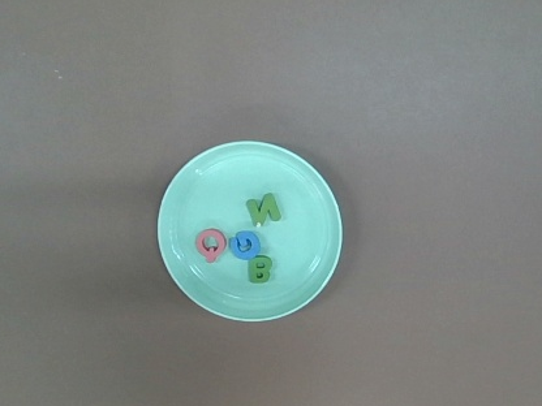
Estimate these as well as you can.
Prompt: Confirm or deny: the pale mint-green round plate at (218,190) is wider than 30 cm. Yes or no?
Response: No

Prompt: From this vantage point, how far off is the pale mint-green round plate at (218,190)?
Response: 21.7 in

